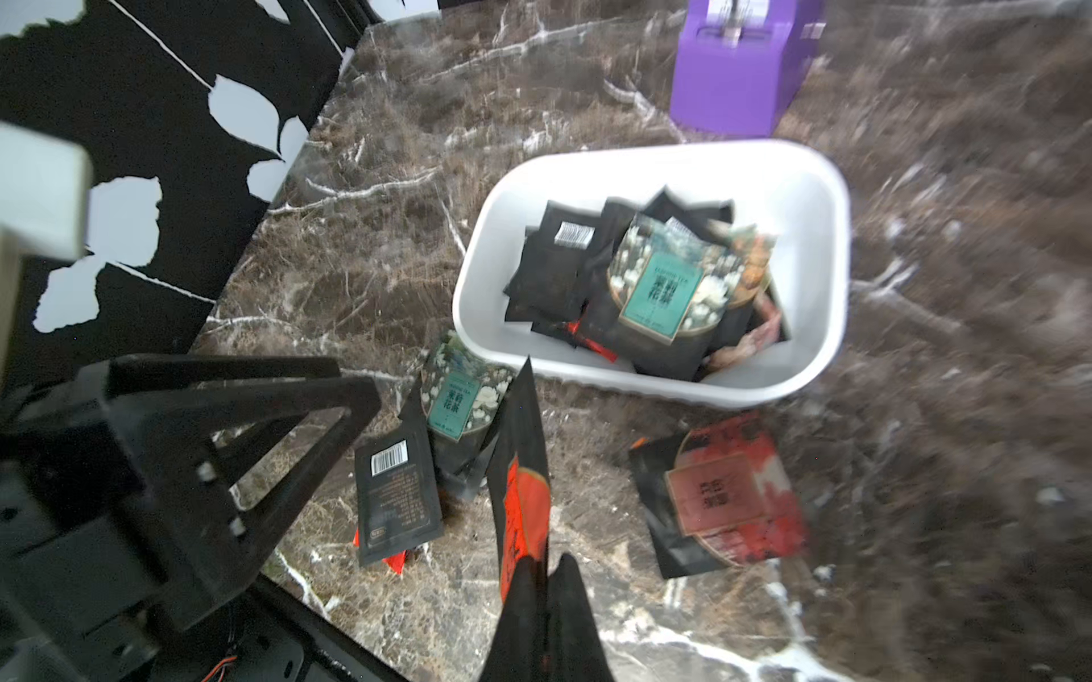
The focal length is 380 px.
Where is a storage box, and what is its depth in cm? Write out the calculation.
Pixel: (782, 183)
Endpoints: (464, 262), (849, 278)
Apparent span = √((849 - 464)² + (278 - 262)²) = 385 px
True span ≈ 24.4 cm
Distance from the camera = focal length · true span / apparent span = 380 · 24.4 / 385 = 24.1 cm
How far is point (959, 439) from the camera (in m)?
0.217
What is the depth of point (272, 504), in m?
0.123
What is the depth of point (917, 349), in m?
0.238
